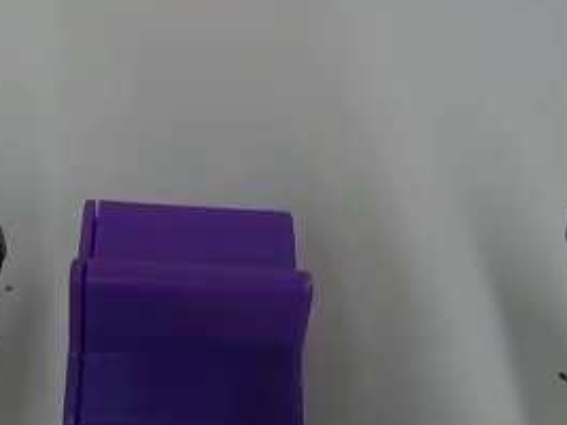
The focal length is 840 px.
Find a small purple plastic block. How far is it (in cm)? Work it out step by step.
Pixel: (190, 298)
Edges: (70, 321), (304, 332)
Span in the image = √((304 - 70)² + (332 - 321)²) = 234 px
Real span ≈ 3.3 cm
Depth = focal length × real span / span in the image = 840 × 3.3 / 234 = 11.8 cm
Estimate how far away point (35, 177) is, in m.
0.148
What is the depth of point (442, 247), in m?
0.150
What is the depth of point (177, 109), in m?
0.161
